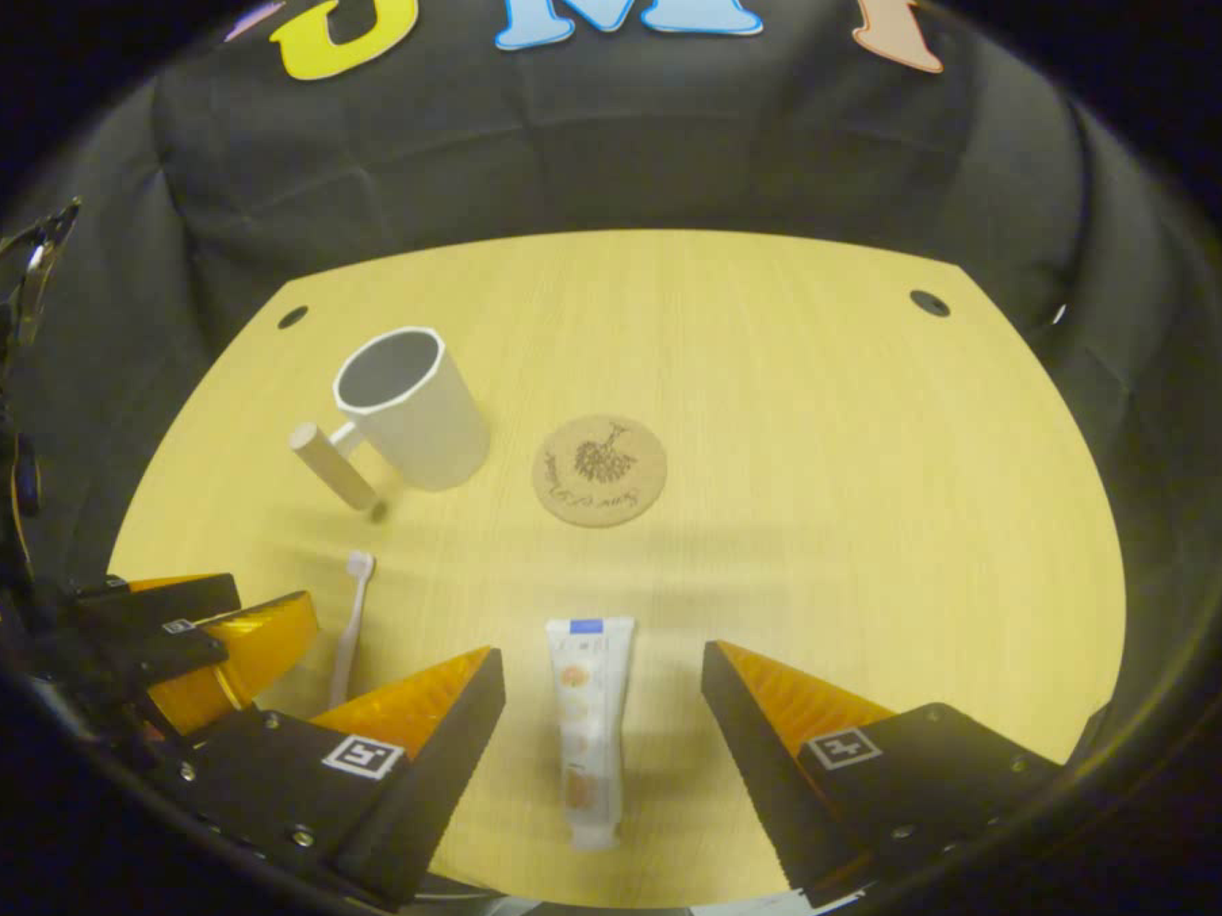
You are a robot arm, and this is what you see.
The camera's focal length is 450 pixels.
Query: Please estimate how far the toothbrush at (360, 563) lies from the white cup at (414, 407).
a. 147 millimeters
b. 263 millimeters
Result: a.
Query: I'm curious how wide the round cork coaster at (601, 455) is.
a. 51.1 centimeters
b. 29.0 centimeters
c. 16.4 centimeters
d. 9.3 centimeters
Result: d.
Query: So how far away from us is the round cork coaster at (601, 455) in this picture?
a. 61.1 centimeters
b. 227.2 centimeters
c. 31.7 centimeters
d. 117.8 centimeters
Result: c.
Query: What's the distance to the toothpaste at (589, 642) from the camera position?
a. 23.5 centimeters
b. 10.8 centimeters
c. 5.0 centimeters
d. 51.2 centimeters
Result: a.
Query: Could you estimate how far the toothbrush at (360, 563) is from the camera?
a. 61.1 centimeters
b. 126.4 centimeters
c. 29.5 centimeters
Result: c.
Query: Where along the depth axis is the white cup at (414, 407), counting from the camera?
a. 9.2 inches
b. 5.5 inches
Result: a.
